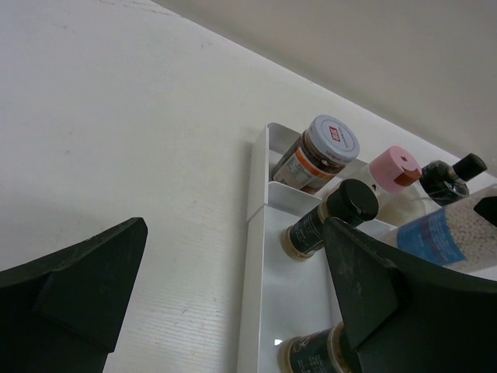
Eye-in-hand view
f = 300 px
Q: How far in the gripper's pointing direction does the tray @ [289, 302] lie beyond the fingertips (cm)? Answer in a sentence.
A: Looking down the gripper's axis, the fingertips are behind the tray @ [289, 302] by 2 cm.
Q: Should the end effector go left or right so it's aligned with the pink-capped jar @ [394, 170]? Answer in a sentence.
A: The side of the gripper that the pink-capped jar @ [394, 170] is on is the right.
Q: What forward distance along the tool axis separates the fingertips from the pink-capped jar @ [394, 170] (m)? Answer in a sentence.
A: Along where the gripper points, the separation between its tips and the pink-capped jar @ [394, 170] is 0.14 m.
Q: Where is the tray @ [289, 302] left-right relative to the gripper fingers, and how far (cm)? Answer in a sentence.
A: To line the gripper up with the tray @ [289, 302], it needs to move 5 cm to the right.
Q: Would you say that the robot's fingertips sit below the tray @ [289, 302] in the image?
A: No.
